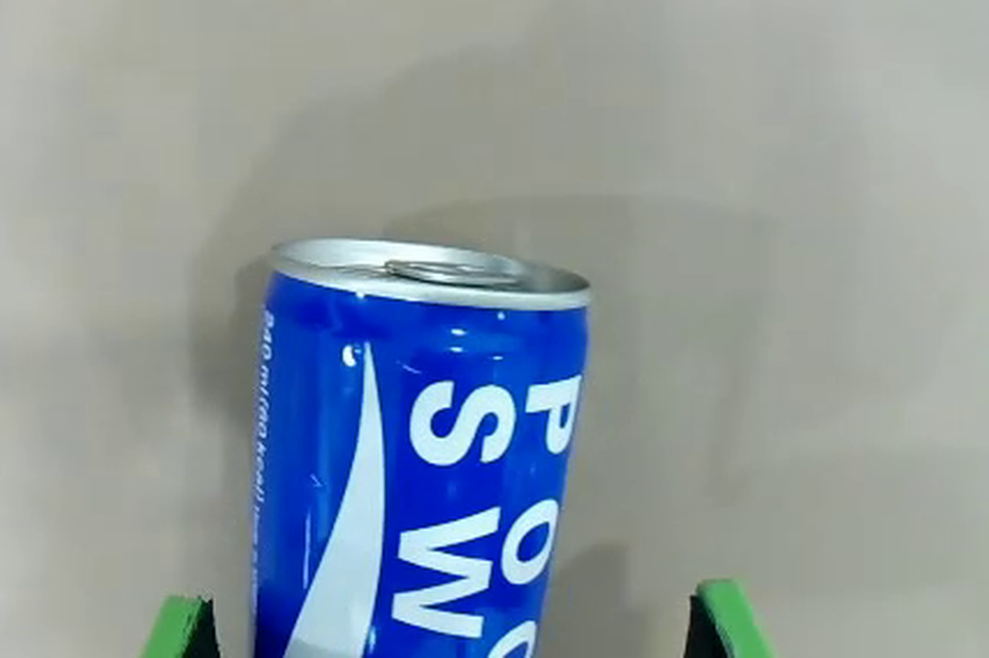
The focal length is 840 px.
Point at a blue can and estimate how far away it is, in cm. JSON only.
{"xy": [422, 367], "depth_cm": 10.9}
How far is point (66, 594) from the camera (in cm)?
17.3
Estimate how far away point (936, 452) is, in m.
0.166
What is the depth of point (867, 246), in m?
0.154
